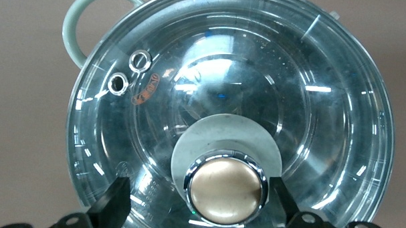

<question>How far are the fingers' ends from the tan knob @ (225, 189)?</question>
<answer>3.4 cm</answer>
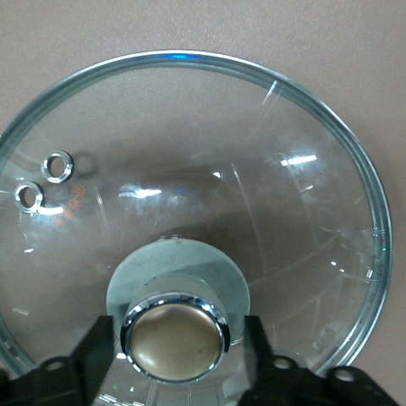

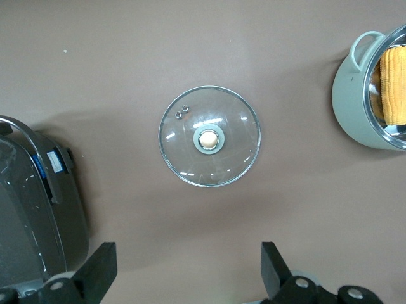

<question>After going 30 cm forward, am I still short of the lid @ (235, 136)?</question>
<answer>yes</answer>
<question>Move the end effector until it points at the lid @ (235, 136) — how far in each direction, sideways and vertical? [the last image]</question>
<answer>right 8.0 cm, up 6.9 cm</answer>
